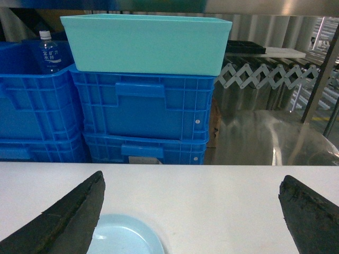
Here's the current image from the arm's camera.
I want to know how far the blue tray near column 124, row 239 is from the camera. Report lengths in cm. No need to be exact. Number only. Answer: 34
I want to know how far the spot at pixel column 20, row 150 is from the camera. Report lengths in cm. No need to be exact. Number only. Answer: 49
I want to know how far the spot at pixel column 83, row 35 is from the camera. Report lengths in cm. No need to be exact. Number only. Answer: 40
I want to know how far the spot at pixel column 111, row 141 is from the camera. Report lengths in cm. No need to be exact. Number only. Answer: 53
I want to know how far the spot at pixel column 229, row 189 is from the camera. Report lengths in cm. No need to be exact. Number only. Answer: 45
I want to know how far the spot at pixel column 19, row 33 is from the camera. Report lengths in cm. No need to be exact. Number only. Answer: 117
